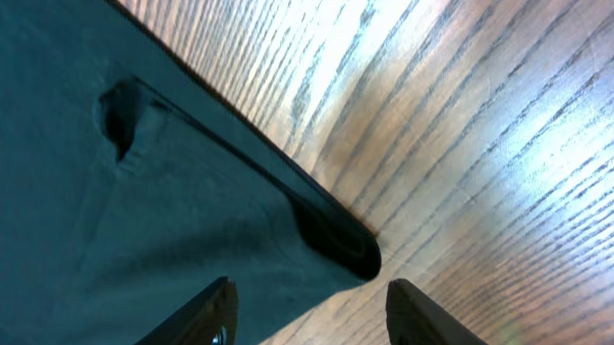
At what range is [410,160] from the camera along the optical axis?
13.5cm

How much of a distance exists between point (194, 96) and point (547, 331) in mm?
197

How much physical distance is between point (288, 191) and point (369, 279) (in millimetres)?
61

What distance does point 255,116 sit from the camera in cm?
14.6

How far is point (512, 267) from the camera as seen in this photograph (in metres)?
0.143

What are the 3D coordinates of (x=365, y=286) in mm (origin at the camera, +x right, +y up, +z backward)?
(30, -60, -173)

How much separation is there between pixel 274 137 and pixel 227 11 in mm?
54

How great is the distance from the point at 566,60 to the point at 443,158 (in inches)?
1.95

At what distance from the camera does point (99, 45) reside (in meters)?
0.152

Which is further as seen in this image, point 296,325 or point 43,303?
point 43,303

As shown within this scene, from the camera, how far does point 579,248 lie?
13.1 centimetres

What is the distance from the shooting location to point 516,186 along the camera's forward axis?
0.417ft

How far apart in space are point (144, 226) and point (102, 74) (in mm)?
90

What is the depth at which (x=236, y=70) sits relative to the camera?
0.455 feet

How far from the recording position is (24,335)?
32.6 cm

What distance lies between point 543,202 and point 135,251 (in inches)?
8.85

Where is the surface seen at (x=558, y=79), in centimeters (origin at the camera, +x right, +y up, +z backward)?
(8.3, 3.1, -10.8)

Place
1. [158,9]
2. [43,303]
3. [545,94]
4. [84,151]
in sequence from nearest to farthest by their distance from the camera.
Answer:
1. [545,94]
2. [158,9]
3. [84,151]
4. [43,303]

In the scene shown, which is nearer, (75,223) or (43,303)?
(75,223)

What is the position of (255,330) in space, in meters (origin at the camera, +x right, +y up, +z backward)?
(-0.034, -0.104, -0.216)

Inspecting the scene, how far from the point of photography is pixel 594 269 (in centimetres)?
13.3

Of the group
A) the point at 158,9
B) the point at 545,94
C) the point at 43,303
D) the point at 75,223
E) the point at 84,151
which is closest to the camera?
the point at 545,94

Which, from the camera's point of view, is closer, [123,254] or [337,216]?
[337,216]
